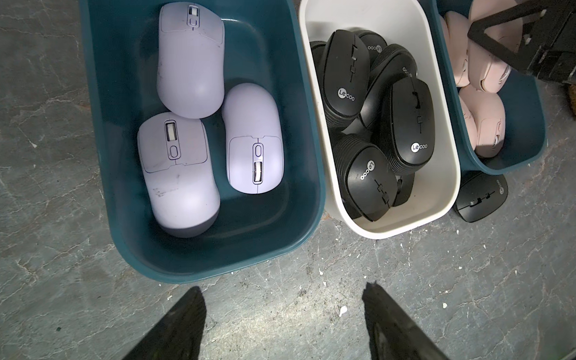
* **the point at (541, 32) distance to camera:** 20.4 cm.
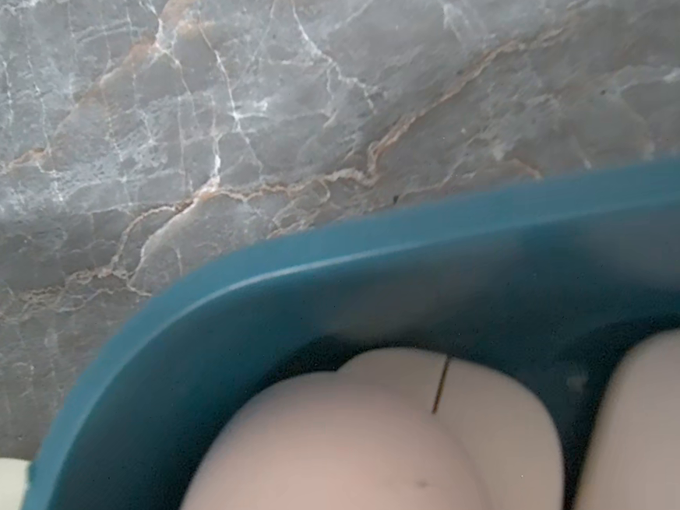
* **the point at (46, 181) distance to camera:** 17.8 cm.
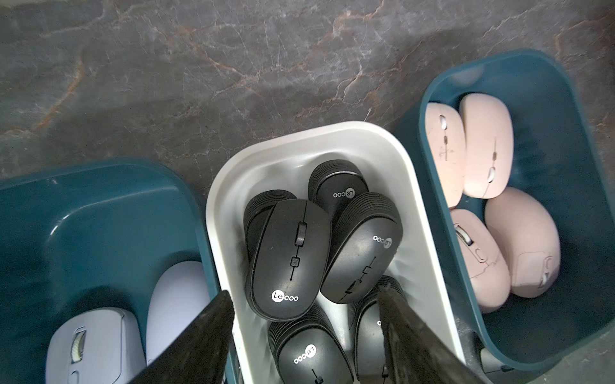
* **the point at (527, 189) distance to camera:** 24.7 cm.
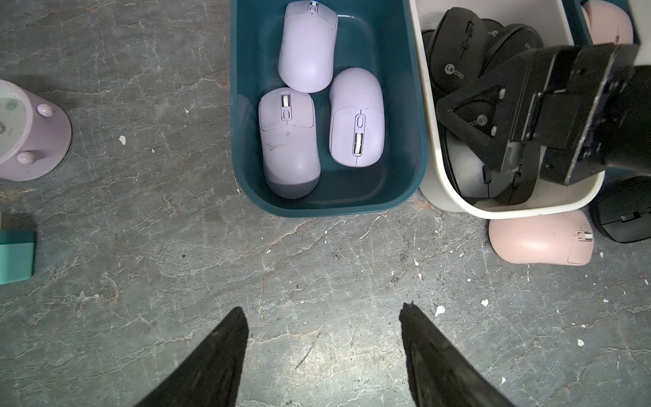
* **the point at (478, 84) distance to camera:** 16.4 cm.
